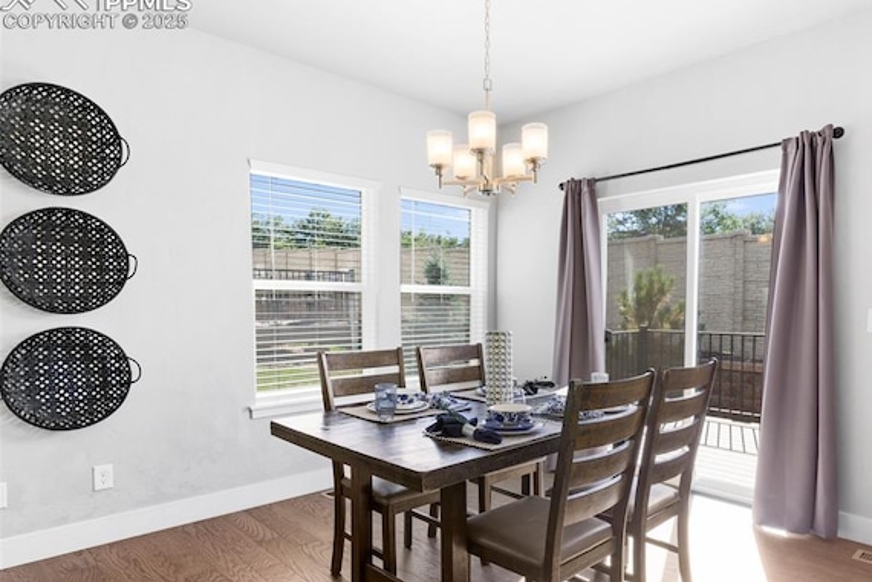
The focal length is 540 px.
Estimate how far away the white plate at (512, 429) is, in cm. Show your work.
Endpoints: (479, 425), (544, 424)
Real span ≈ 23.3 cm
Apparent span = √((544 - 479)² + (425 - 424)²) = 65 px
Distance = focal length · real span / apparent span = 540 · 23.3 / 65 = 193.6 cm
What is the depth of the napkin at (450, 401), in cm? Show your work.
Endpoints: (429, 400), (470, 404)
Real span ≈ 18.6 cm
Apparent span = √((470 - 429)² + (404 - 400)²) = 41 px
Distance = focal length · real span / apparent span = 540 · 18.6 / 41 = 245.0 cm
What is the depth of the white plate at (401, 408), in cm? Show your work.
Endpoints: (367, 409), (429, 407)
Real span ≈ 26.5 cm
Apparent span = √((429 - 367)² + (409 - 407)²) = 62 px
Distance = focal length · real span / apparent span = 540 · 26.5 / 62 = 230.8 cm
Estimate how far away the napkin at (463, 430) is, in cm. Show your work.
Endpoints: (426, 427), (502, 438)
Real span ≈ 27.2 cm
Apparent span = √((502 - 426)² + (438 - 427)²) = 77 px
Distance = focal length · real span / apparent span = 540 · 27.2 / 77 = 190.8 cm
